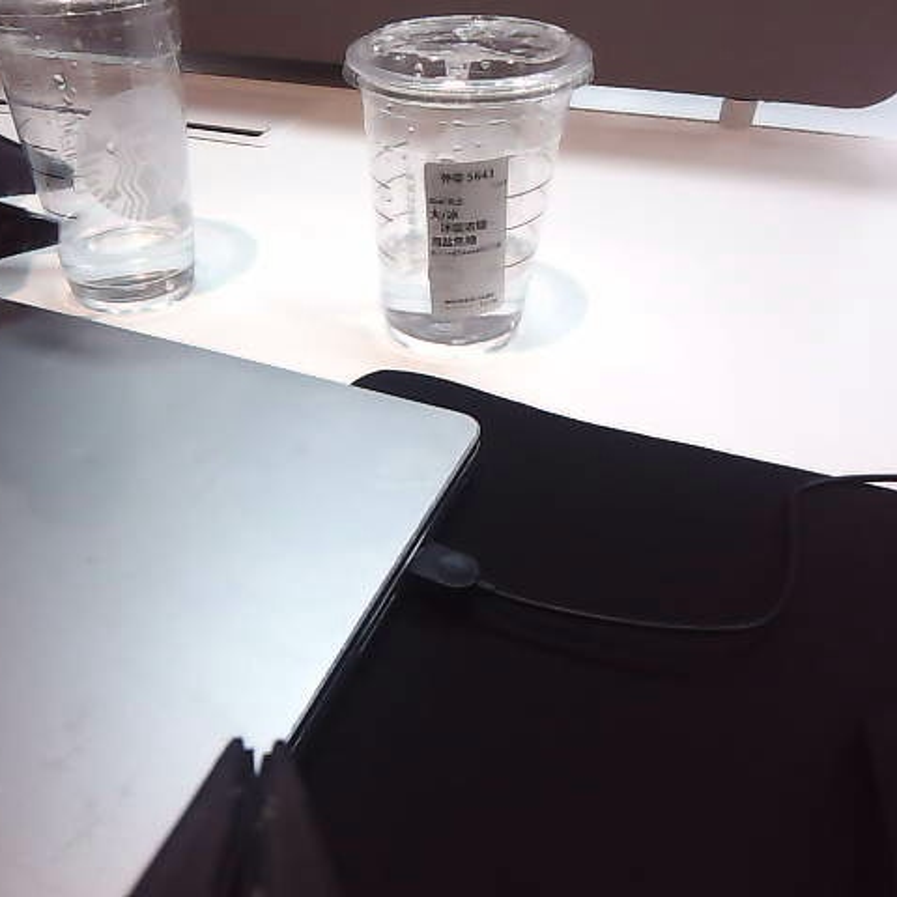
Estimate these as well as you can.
(1) Advance the TCP 8.1 centimetres along its approach direction: would it remain short of the laptop?
A. No B. Yes
Solution: B.
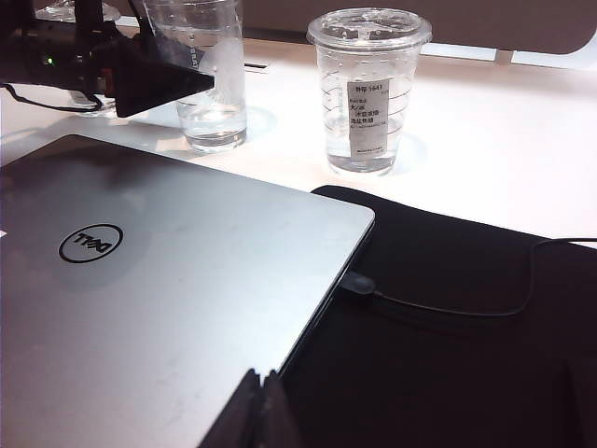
(2) Advance the TCP 9.6 centimetres along its approach direction: would it remain short of the laptop?
A. No B. Yes
Solution: B.
